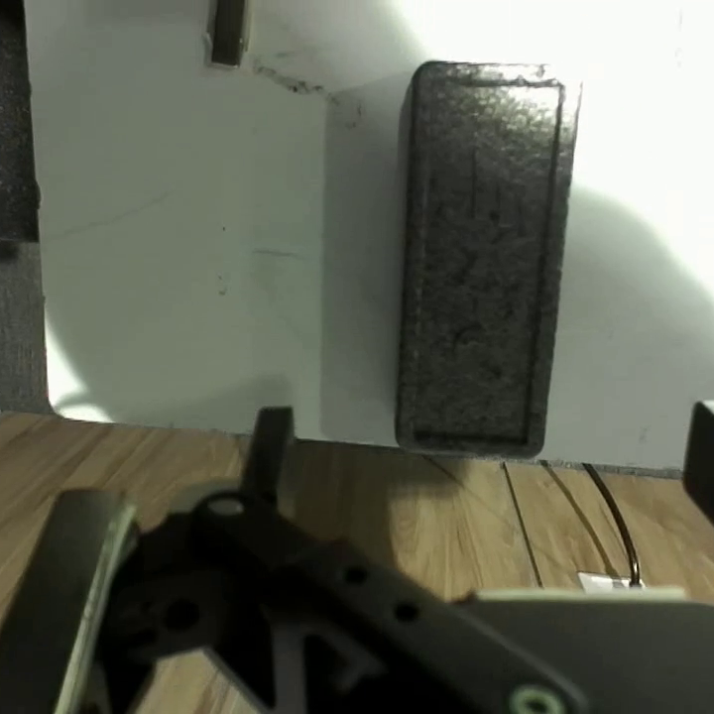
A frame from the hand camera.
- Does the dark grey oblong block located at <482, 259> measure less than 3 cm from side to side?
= Nope
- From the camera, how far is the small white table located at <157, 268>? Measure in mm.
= 265
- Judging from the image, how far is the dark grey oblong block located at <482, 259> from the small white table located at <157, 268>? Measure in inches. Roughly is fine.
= 5
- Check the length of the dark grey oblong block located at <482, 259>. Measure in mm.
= 126
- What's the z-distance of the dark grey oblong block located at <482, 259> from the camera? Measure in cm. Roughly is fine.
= 24
